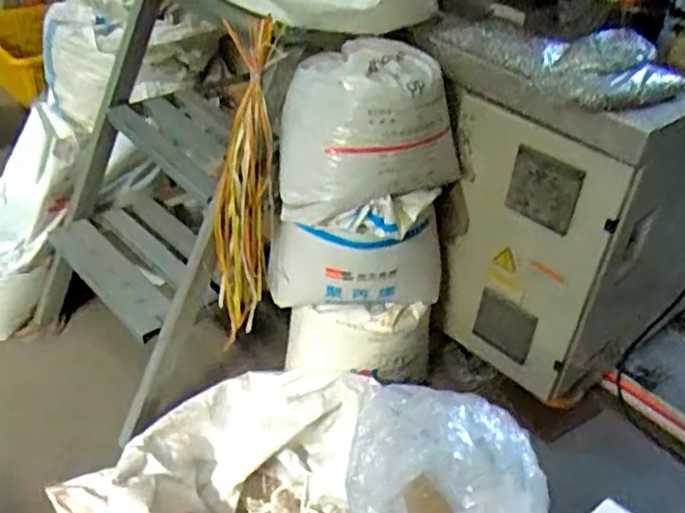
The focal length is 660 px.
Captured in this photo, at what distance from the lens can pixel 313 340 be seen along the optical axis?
1424 mm

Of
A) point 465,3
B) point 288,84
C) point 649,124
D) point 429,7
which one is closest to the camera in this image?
point 649,124

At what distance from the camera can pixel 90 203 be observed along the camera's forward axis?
1.78 metres

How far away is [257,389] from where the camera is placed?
4.853ft

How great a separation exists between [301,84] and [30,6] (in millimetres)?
1601

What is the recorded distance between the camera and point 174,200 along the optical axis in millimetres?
1766

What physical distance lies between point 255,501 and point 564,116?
3.145 feet

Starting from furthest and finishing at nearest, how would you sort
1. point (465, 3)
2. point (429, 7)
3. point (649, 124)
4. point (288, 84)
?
1. point (465, 3)
2. point (429, 7)
3. point (288, 84)
4. point (649, 124)

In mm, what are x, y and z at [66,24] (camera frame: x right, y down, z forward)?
(-655, -550, 1566)

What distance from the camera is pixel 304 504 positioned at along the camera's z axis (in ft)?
4.44

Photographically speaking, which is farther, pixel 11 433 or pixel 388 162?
pixel 11 433

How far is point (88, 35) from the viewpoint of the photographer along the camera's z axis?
154.5cm

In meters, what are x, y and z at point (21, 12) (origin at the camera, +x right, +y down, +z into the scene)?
(-1.109, -0.845, 2.284)

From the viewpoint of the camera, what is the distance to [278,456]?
1381 mm

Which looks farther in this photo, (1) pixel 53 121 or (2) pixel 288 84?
(1) pixel 53 121

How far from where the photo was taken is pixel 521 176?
126.8 cm

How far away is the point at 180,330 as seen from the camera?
56.91 inches

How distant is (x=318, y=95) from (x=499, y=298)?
609mm

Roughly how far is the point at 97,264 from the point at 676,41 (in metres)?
1.32

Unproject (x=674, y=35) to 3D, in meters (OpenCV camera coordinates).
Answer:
(0.672, -0.448, 1.337)

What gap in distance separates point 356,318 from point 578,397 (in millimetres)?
610

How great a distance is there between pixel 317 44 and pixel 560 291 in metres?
0.69

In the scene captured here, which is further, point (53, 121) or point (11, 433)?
point (53, 121)
